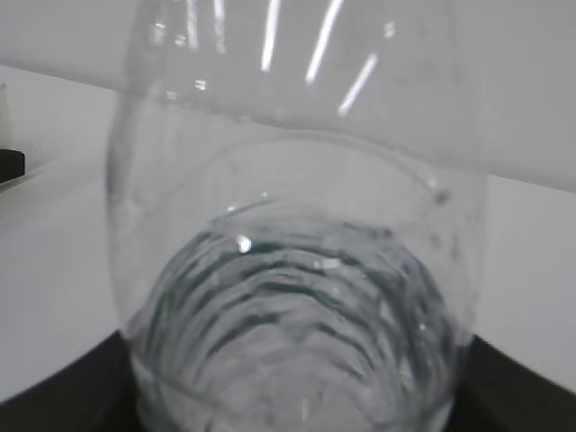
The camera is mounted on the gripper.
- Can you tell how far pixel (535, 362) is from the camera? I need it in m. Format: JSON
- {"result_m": 0.250}
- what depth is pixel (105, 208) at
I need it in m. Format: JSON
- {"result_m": 0.365}
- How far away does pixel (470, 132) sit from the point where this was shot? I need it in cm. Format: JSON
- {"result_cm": 41.8}
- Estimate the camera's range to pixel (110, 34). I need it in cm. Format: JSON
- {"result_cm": 55.2}
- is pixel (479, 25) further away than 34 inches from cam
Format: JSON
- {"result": false}
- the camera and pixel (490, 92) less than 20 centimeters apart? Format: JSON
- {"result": false}
